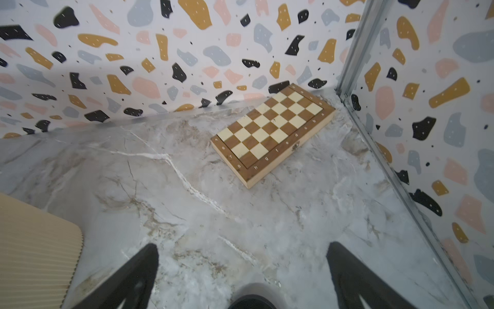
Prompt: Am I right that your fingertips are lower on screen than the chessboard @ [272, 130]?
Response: Yes.

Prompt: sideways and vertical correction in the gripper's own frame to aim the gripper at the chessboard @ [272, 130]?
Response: Move the gripper 5.4 cm right and 2.7 cm down.

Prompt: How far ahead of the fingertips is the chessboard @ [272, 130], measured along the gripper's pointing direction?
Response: Approx. 26.1 cm.

